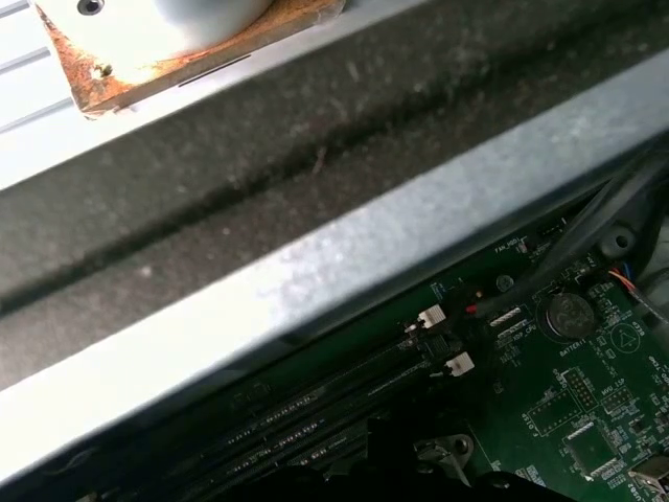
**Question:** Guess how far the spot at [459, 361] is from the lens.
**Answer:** 0.154 m from the camera.

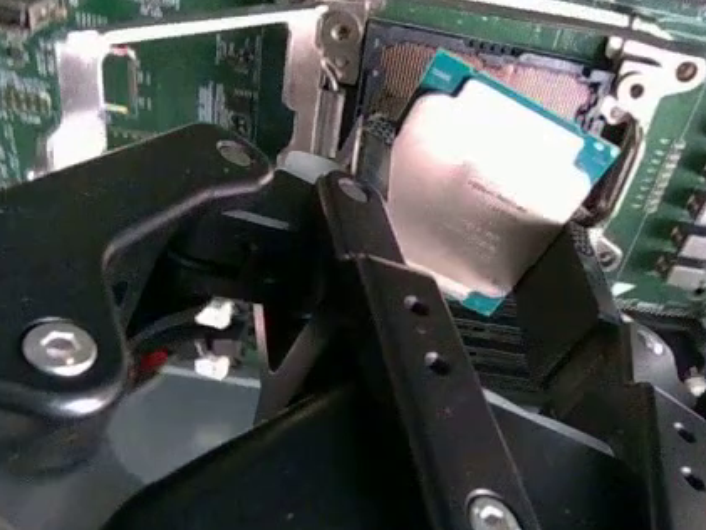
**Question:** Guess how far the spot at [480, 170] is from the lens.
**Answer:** 0.142 m from the camera.

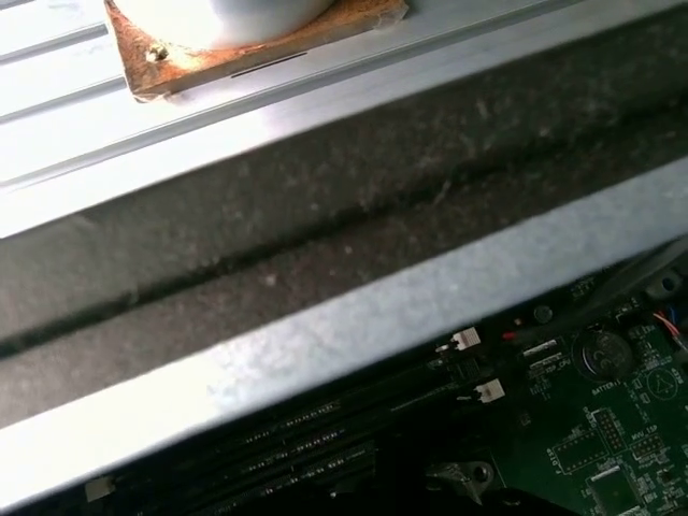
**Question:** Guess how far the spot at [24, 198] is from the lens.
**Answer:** 0.216 m from the camera.

